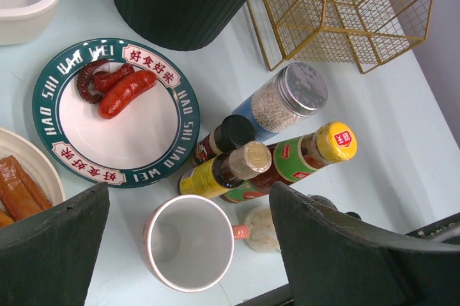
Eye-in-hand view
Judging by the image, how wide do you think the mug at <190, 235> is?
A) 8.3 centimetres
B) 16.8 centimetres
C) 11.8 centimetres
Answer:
A)
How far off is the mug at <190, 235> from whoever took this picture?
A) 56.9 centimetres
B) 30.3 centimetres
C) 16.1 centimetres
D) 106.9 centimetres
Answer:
B)
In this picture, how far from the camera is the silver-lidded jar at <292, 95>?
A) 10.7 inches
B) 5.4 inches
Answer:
A)
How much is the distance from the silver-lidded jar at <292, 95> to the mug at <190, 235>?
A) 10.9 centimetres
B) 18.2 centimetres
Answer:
B)
